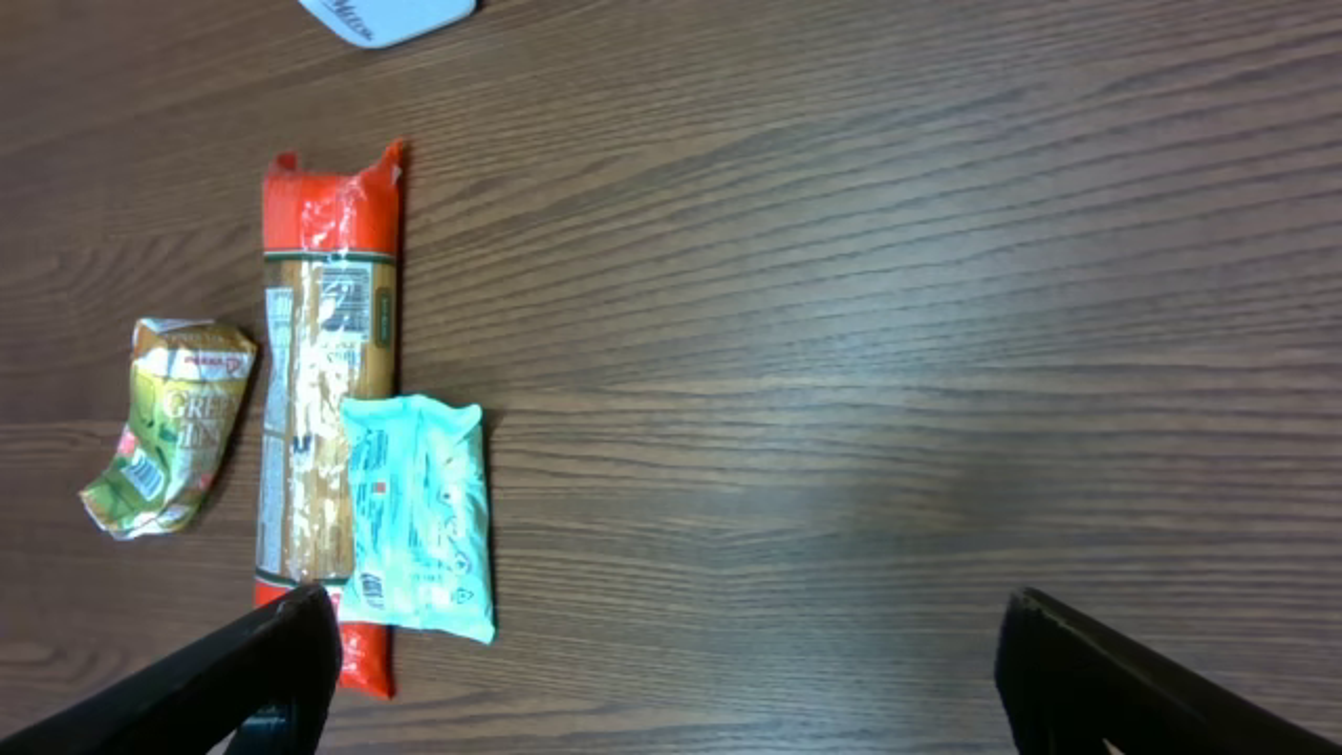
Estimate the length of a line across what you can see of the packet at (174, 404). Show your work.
True size ≈ 14.0 cm
Edge pixels: (130, 538), (202, 321)
Size in pixels = √((202 − 130)² + (538 − 321)²) = 229 px
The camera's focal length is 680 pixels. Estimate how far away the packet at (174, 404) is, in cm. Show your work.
Distance from the camera = focal length × true size ÷ size in pixels = 680 × 14.0 ÷ 229 = 41.6 cm
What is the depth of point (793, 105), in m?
0.326
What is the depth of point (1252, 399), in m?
0.267
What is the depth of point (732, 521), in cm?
33.3
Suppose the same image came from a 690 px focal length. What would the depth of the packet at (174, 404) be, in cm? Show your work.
Distance from the camera = focal length × true size ÷ size in pixels = 690 × 14.0 ÷ 229 = 42.2 cm
